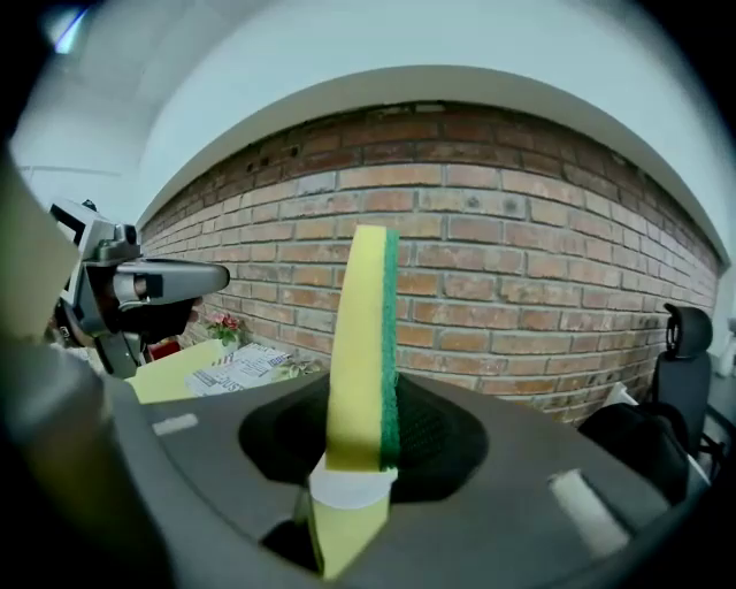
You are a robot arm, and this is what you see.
> The spot at <504, 197> is how far from the camera?
~28.5 centimetres
> Is there a sponge in this image? Reply YES or NO.
YES
> Where along the depth axis is the spot at <232, 324>, counting from the camera?
~47.5 centimetres
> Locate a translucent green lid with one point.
This image doesn't seem to have a translucent green lid in it.
